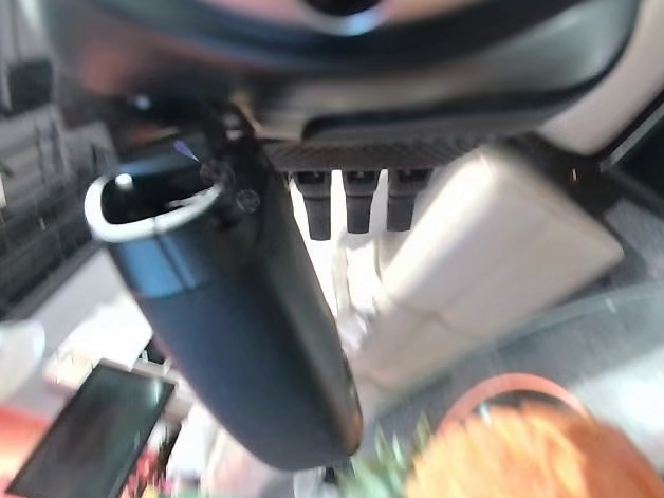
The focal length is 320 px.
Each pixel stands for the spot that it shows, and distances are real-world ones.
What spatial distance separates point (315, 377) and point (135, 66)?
5.9cm

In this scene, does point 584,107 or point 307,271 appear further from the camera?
point 584,107

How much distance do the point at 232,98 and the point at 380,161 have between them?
0.04m

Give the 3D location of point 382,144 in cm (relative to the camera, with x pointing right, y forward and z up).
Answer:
(1.0, 6.7, 2.2)

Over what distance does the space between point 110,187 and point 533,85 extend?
2.66 inches

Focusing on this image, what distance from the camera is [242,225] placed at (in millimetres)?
51

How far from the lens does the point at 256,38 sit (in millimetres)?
41

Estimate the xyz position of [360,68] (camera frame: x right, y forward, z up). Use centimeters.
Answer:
(0.4, 4.4, 2.4)

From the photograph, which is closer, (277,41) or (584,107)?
(277,41)

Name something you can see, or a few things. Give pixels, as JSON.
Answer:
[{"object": "pineapple", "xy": [531, 454]}]

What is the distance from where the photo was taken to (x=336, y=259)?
33.30 inches

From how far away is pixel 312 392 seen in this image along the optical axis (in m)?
0.06

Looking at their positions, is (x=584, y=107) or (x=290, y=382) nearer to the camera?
(x=290, y=382)

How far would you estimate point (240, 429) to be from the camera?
6.4 centimetres

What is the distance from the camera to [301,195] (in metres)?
0.15

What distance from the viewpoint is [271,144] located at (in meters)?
0.06

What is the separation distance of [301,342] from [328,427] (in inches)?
0.91

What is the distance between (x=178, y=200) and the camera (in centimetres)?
5.5
